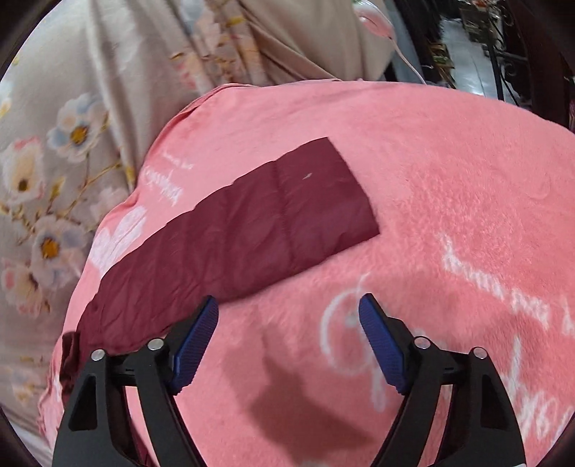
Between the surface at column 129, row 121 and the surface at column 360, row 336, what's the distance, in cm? 61 cm
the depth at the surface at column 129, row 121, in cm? 38 cm
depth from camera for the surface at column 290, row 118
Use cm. 32 cm
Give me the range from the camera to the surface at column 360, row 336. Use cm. 11 cm
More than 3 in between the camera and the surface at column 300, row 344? yep
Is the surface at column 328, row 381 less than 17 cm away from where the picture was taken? yep
